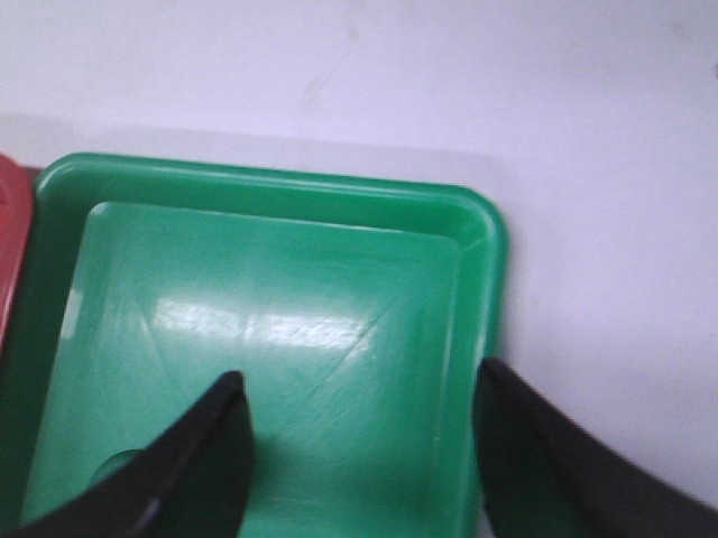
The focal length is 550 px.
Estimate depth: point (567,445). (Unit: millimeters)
Along the camera's viewing axis, point (567,445) is 81 millimetres out.
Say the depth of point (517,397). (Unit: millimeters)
In this image, the depth of point (517,397) is roughly 95 millimetres.
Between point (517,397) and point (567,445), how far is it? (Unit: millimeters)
The estimated distance from point (517,397) to point (567,445) is 15 millimetres.
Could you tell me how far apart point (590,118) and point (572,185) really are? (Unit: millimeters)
The 3D distance between point (590,118) and point (572,185) comes to 38 millimetres.
